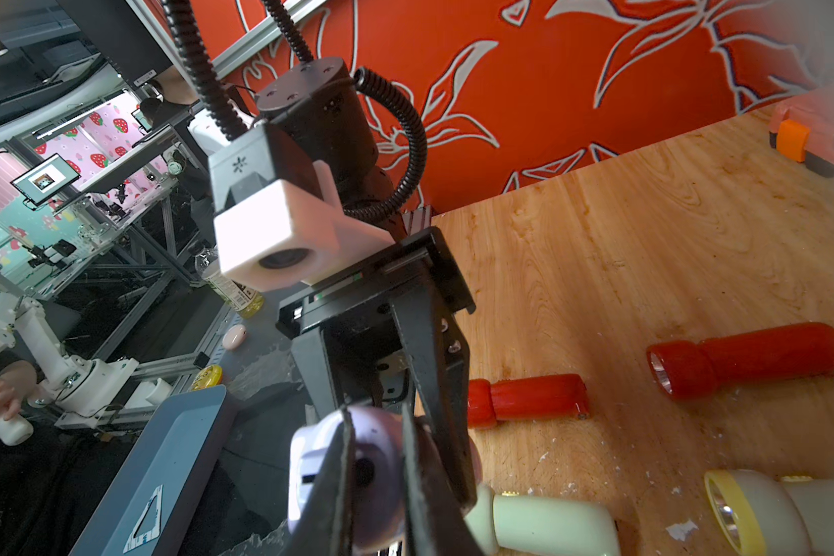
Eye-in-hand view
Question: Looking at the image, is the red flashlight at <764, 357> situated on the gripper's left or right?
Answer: right

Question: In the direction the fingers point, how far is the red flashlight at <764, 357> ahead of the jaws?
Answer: about 14.9 centimetres

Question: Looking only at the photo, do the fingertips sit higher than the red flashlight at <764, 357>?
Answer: no

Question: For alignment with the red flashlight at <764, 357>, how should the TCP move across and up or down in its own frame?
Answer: 31.3 centimetres right and 11.2 centimetres down

